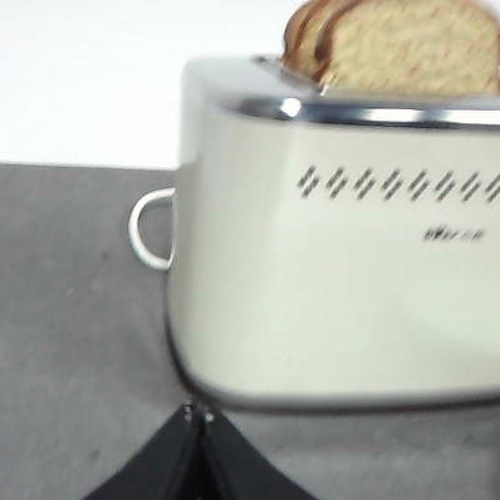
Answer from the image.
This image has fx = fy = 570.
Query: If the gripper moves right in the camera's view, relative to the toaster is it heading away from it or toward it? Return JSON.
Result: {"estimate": "toward it"}
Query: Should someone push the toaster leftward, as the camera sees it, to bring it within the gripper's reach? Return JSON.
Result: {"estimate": "yes"}
